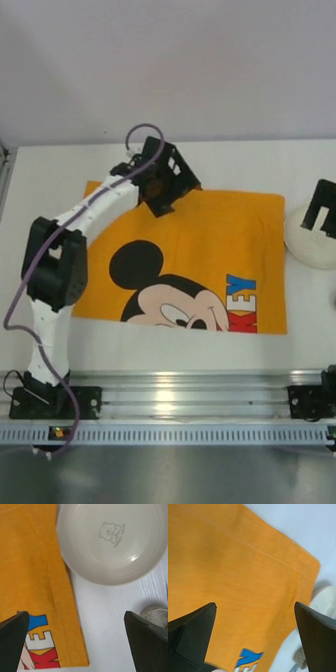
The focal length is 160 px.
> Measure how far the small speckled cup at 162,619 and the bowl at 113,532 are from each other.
196 mm.
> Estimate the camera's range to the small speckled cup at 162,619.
319 mm.
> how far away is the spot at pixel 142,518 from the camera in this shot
298 mm.
